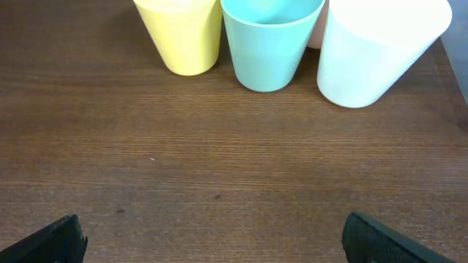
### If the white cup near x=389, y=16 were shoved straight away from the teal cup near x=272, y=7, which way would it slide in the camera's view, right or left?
Right.

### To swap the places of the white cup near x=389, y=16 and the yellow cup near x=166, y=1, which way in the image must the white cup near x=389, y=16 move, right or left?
Left.

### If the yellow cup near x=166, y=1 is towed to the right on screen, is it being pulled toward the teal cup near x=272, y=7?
Yes.

